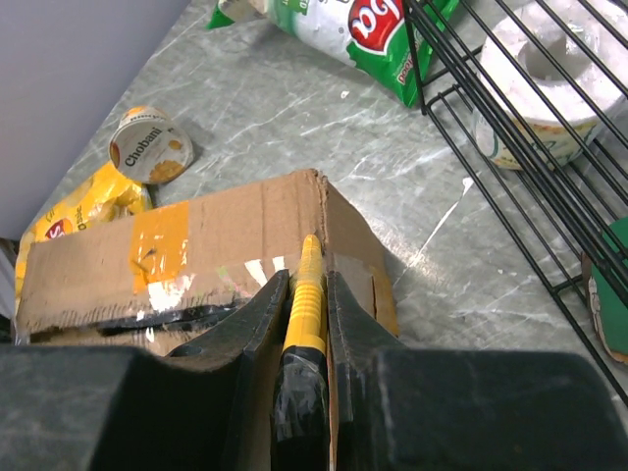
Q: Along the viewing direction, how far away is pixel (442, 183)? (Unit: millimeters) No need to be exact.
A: Around 384 mm.
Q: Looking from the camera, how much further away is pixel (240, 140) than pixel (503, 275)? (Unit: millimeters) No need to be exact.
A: By about 140 mm.
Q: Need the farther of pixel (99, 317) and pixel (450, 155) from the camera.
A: Pixel (450, 155).
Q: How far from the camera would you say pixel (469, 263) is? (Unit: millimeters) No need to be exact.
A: Close to 357 mm.
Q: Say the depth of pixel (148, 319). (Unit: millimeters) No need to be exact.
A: It's 241 mm away.
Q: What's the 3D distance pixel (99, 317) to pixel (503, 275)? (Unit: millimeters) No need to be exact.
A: That's roughly 325 mm.
